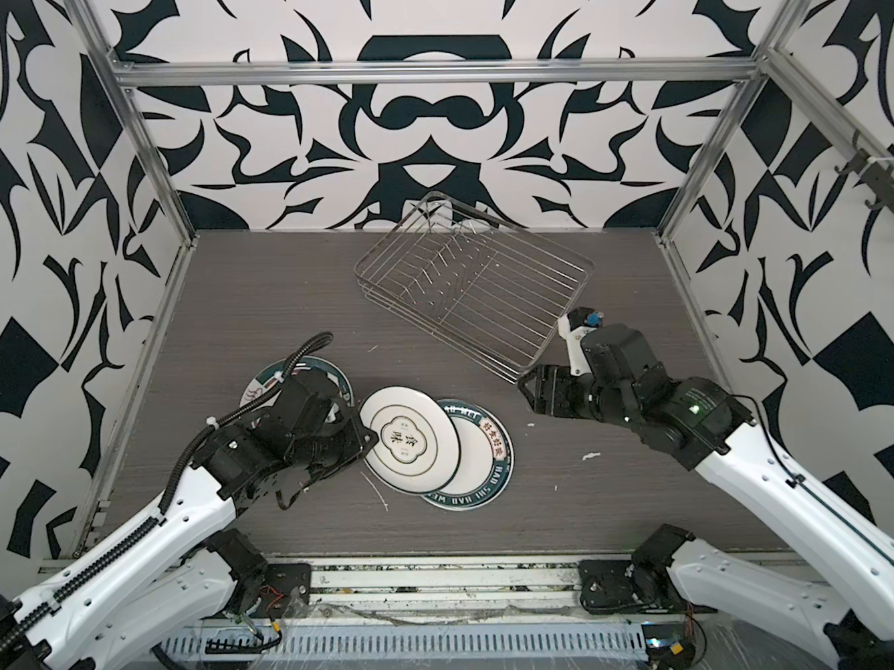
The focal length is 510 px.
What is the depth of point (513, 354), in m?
0.995
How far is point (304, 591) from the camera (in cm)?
74.9
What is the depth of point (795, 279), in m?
0.874
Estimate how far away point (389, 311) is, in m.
1.043
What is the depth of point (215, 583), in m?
0.611
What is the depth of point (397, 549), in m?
0.795
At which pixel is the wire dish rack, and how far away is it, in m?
(495, 291), 1.096 m
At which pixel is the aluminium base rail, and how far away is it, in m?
(376, 593), 0.766 m
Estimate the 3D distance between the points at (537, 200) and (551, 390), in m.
0.669
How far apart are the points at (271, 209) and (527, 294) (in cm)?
63.6
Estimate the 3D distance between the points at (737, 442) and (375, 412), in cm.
48.6
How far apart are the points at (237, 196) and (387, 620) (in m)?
0.902
